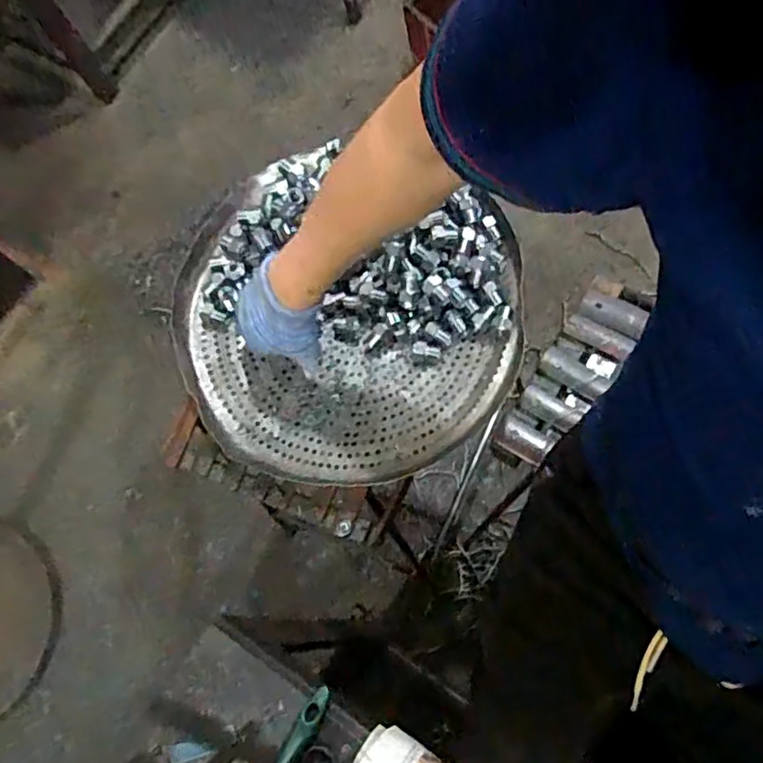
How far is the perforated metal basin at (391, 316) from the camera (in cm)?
65.3
